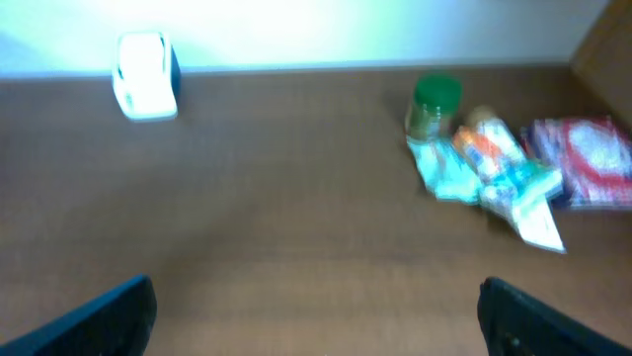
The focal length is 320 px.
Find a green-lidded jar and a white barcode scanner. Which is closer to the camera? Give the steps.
Green-lidded jar: at (433, 109), depth ≈ 45.2 cm
White barcode scanner: at (145, 70), depth ≈ 52.5 cm
Compare the depths: 45.2 < 52.5
Answer: green-lidded jar
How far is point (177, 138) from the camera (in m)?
0.52
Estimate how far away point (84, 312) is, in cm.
7.0
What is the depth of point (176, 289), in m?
0.36
